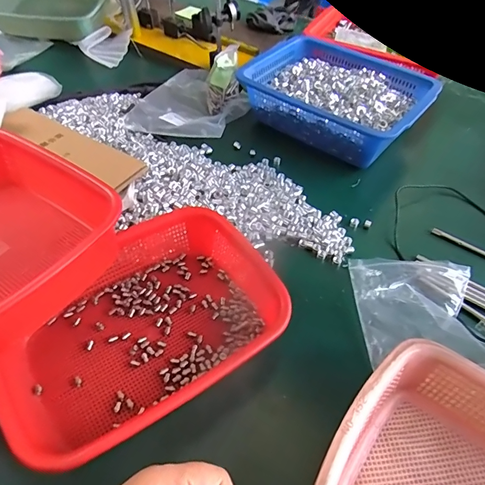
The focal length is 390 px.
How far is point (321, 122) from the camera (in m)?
0.694
